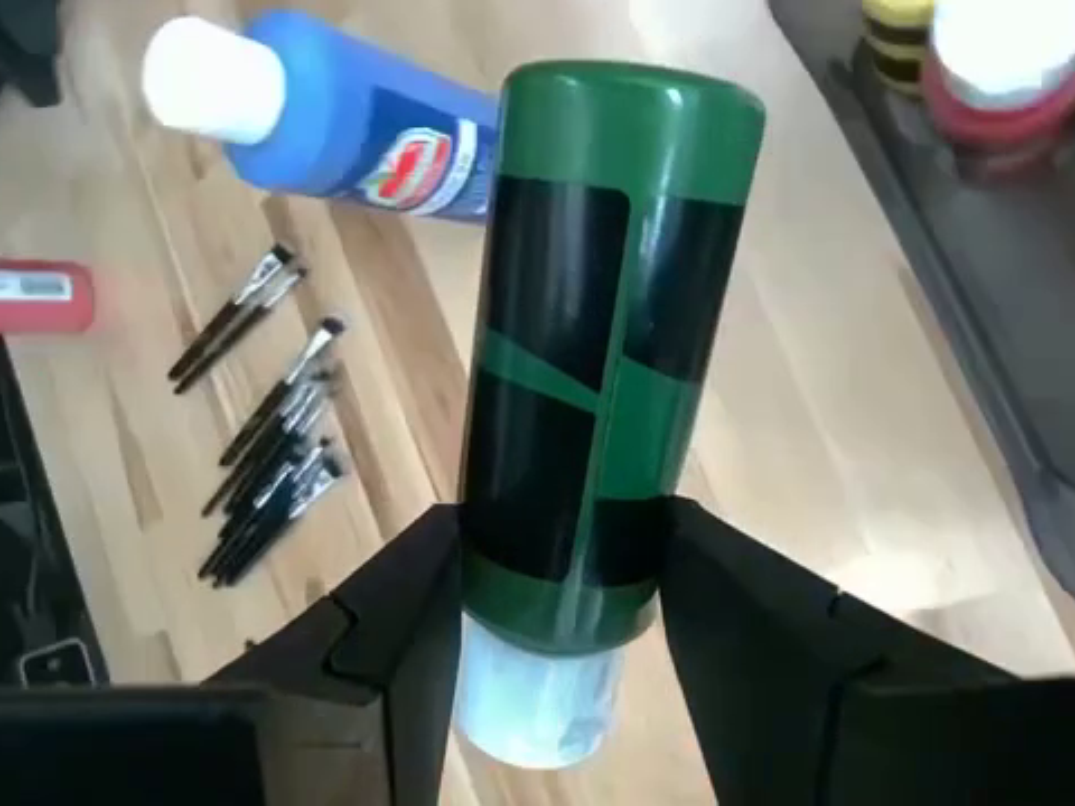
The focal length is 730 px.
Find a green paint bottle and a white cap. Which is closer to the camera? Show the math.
Green paint bottle: pixel (628, 135), depth ≈ 8.4 cm
White cap: pixel (213, 75), depth ≈ 18.3 cm
Comparison: 8.4 < 18.3
Closer: green paint bottle
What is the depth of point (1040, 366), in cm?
22.9
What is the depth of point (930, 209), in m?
0.241
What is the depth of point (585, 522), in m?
0.099
